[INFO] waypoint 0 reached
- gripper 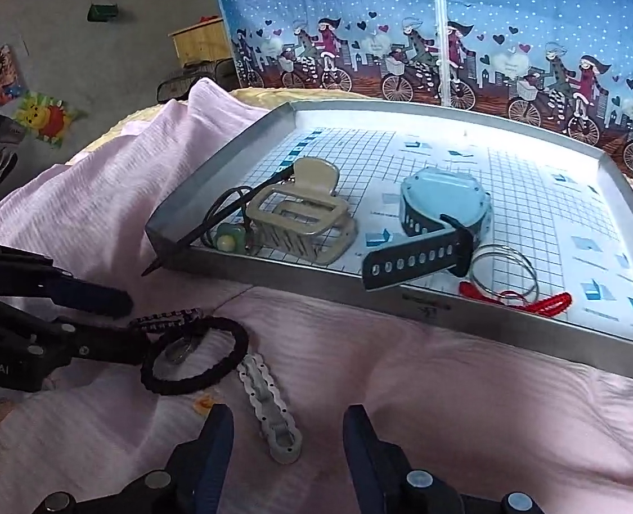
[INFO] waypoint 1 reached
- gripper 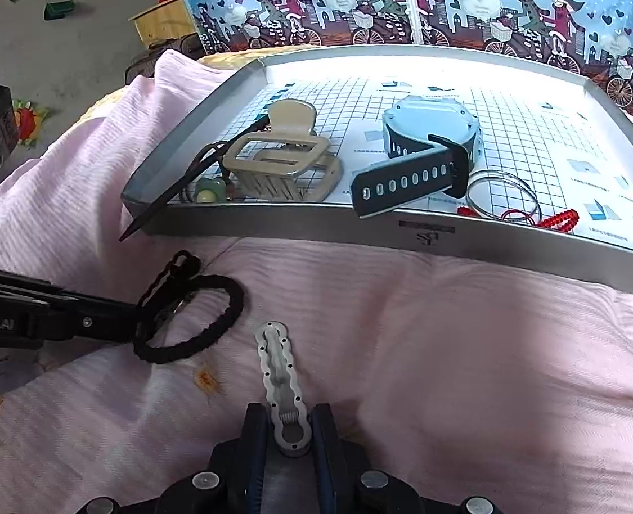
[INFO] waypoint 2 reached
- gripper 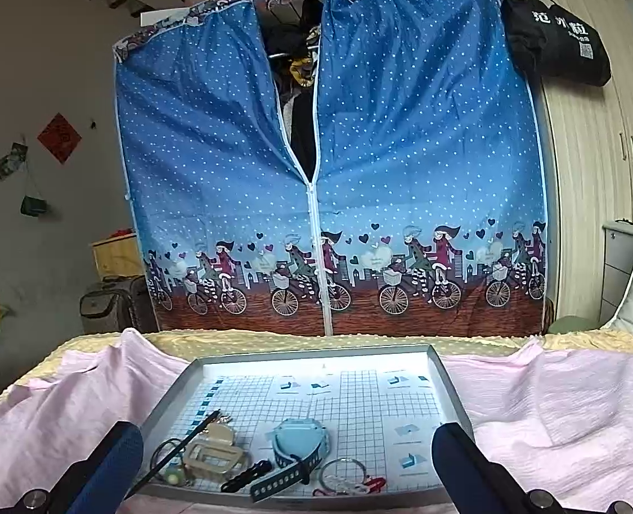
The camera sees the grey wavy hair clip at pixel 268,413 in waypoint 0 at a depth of 0.126m.
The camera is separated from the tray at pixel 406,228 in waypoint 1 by 0.143m.
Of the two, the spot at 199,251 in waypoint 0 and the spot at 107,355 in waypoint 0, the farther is the spot at 199,251 in waypoint 0.
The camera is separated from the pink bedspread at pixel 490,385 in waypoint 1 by 0.101m.
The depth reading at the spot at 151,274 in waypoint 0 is 0.215m.
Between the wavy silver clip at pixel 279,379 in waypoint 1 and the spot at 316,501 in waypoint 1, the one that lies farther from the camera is the wavy silver clip at pixel 279,379 in waypoint 1.
